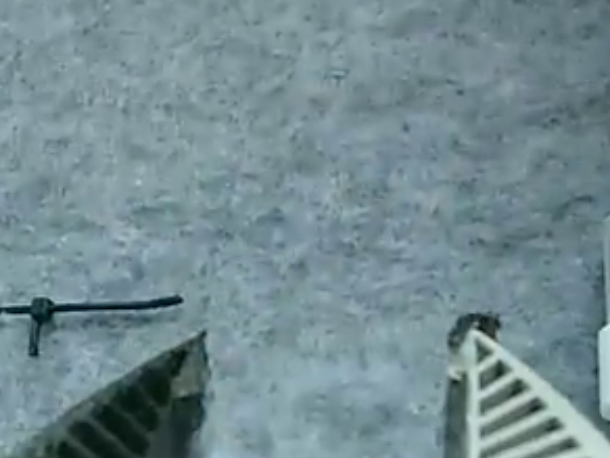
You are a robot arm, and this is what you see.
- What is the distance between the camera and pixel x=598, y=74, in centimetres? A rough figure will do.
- About 23 cm.
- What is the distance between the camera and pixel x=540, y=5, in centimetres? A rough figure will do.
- About 23 cm.
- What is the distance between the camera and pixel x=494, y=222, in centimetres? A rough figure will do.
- About 22 cm.
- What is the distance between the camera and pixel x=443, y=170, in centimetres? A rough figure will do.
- About 22 cm.
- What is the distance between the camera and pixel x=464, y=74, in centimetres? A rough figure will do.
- About 23 cm.
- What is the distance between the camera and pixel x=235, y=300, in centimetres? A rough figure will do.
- About 22 cm.
